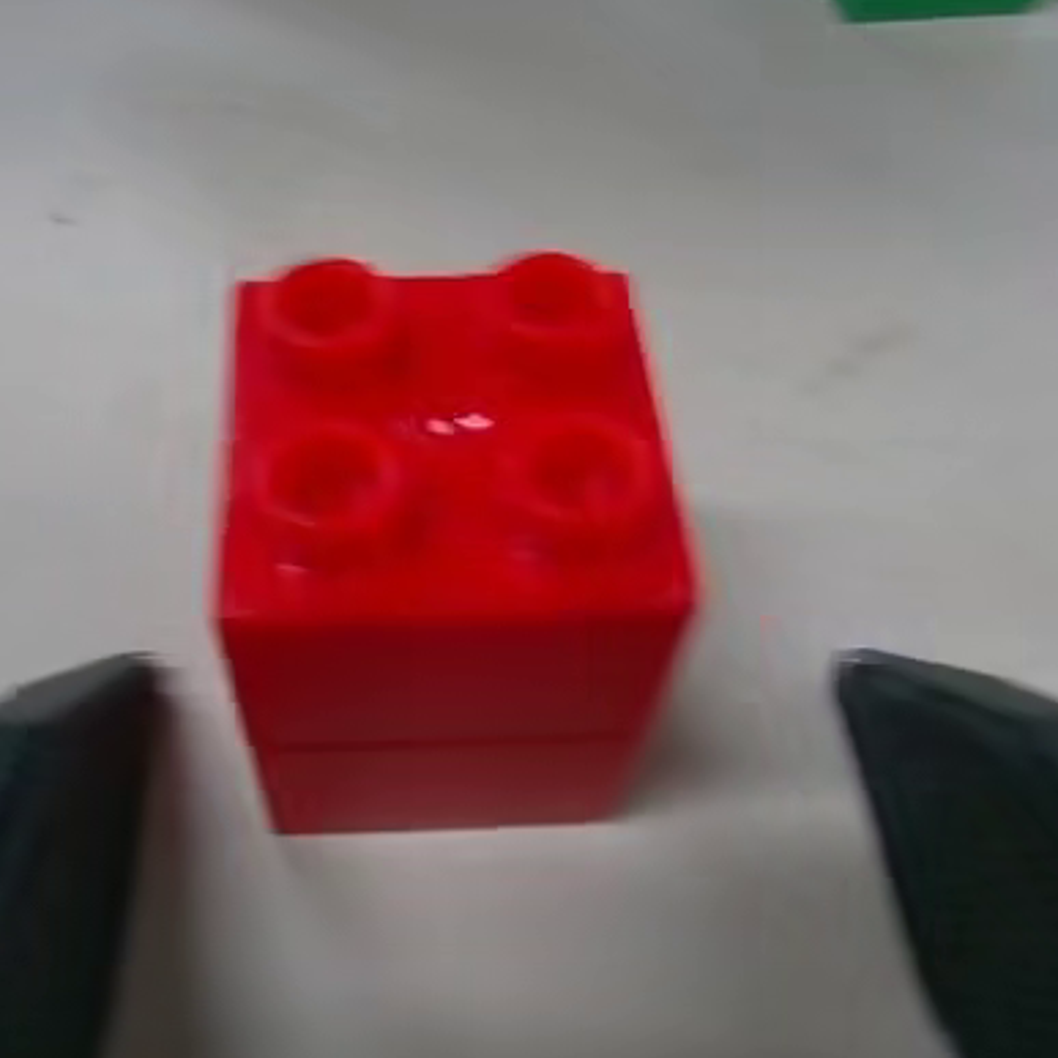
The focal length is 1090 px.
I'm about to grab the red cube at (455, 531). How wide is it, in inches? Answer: 1.2
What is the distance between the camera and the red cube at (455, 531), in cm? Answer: 7.4
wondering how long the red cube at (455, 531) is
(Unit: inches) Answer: 1.8
